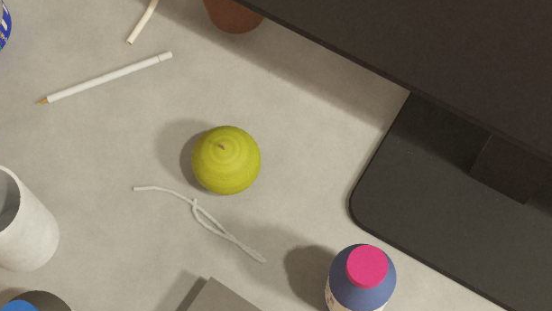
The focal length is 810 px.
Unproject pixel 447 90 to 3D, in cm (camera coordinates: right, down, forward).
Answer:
(12.8, -4.8, 60.8)

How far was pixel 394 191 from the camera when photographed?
73.6 centimetres

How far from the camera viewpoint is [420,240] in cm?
71.9

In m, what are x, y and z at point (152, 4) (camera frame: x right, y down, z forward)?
(-0.123, -0.151, 0.812)

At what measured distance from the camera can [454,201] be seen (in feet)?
2.401

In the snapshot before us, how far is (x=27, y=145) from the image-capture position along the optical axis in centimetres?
76.6

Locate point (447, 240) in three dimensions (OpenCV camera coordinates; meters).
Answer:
(0.151, 0.075, 0.719)

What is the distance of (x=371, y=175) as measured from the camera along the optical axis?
74.1cm

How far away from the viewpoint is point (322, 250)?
727 millimetres

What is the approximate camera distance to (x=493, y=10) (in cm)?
49.7

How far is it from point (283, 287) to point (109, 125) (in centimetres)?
22.8

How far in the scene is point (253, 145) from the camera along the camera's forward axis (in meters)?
0.714

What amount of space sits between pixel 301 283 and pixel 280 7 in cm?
24.2

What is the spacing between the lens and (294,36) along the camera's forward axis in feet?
2.640

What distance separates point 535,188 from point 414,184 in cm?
10.4
